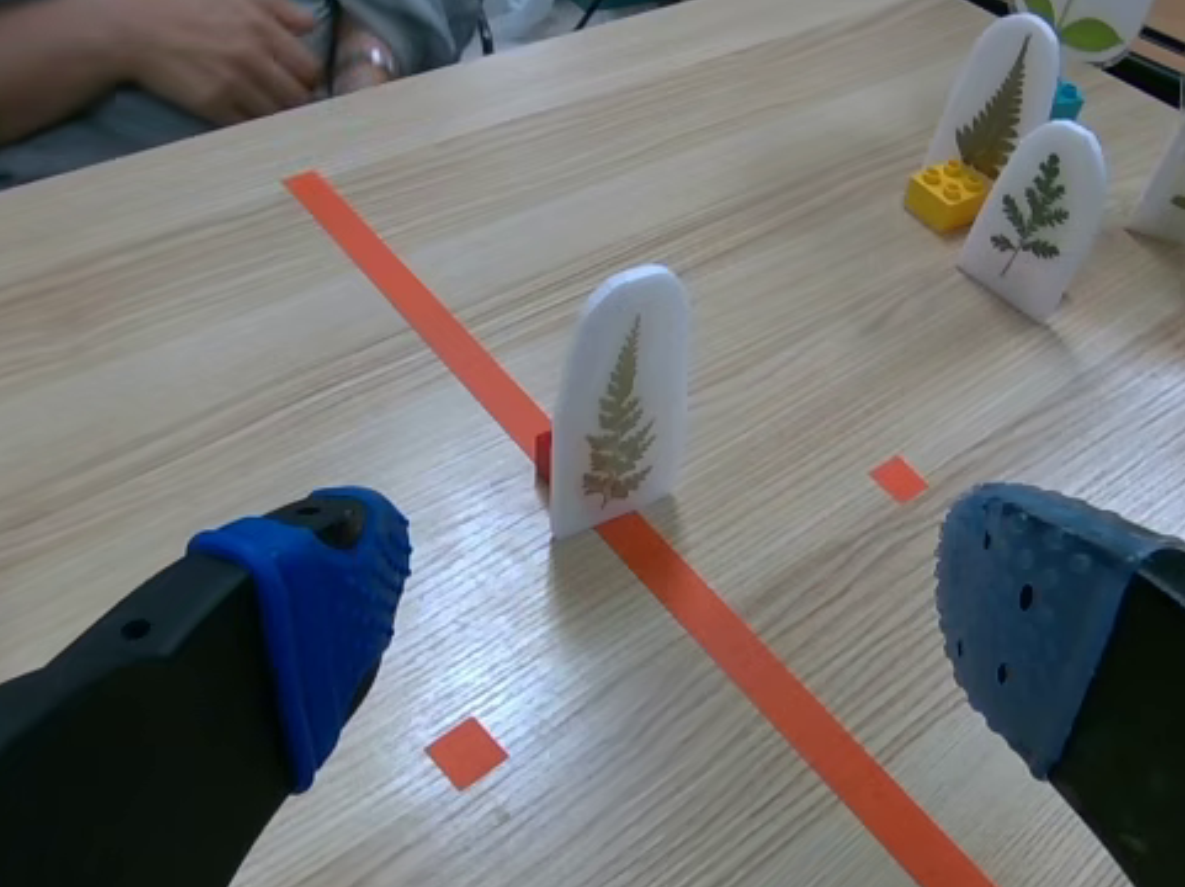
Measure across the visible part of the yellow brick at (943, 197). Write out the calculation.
Physical size ~ 4.1 cm
Edge pixels: (929, 227), (960, 163)
Size in the image = sqrt((960 - 929)**2 + (227 - 163)**2) = 71 px
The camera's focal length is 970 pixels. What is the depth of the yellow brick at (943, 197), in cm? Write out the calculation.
Depth = focal length * physical size / size in the image = 970 * 4.1 / 71 = 56.0 cm
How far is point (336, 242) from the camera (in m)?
0.489
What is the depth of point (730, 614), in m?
0.366
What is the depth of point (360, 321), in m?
0.452
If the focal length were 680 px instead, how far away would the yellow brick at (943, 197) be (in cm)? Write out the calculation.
Depth = focal length * physical size / size in the image = 680 * 4.1 / 71 = 39.3 cm
